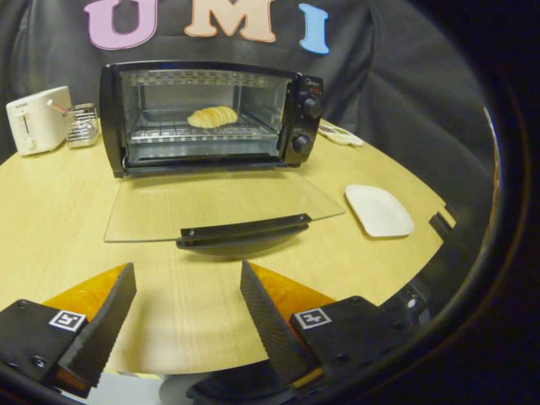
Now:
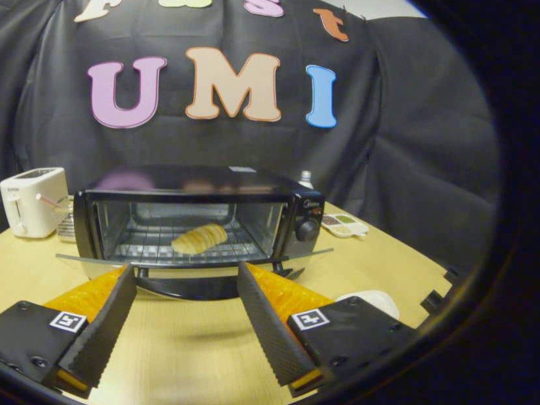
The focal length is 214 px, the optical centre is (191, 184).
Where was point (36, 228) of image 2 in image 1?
[45, 140]
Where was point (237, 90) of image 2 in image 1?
[233, 15]
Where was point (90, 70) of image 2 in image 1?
[87, 7]
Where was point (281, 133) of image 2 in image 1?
[277, 52]
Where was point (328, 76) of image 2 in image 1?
[321, 14]
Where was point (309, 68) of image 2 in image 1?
[302, 5]
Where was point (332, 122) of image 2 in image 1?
[325, 50]
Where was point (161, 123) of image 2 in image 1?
[160, 42]
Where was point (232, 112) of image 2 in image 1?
[229, 32]
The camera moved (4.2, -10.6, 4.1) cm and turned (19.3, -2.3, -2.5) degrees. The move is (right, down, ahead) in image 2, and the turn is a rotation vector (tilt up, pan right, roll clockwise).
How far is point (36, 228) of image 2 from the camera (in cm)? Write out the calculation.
Match in image 1: (45, 140)
Lens distortion: too large to triangulate
Depth ~ 39.2 cm
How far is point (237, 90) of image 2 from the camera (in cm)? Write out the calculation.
Match in image 1: (233, 15)
Lens distortion: too large to triangulate
Depth ~ 67.7 cm
